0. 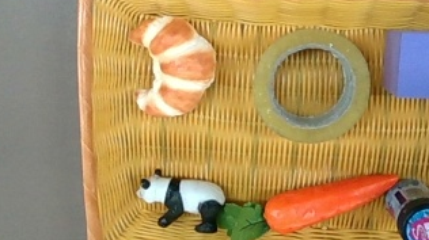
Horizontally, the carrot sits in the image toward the right.
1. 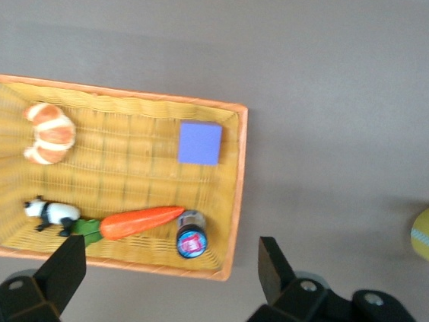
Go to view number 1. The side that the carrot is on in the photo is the left.
